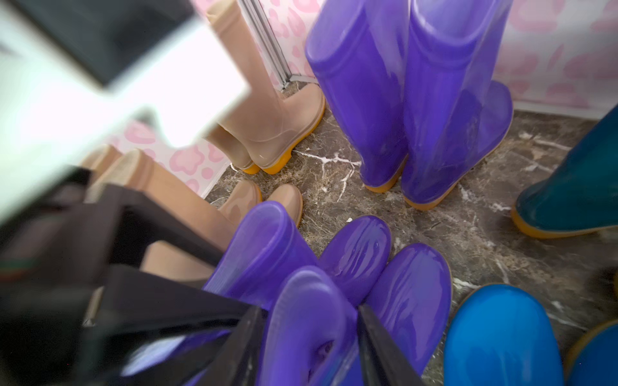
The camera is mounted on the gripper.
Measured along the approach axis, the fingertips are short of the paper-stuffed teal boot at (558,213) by 0.14 m.
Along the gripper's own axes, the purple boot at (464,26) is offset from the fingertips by 0.09 m right, 0.11 m up and 0.09 m forward.
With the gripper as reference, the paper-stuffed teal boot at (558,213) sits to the right.
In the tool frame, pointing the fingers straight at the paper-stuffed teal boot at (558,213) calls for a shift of 0.27 m right and 0.03 m down.
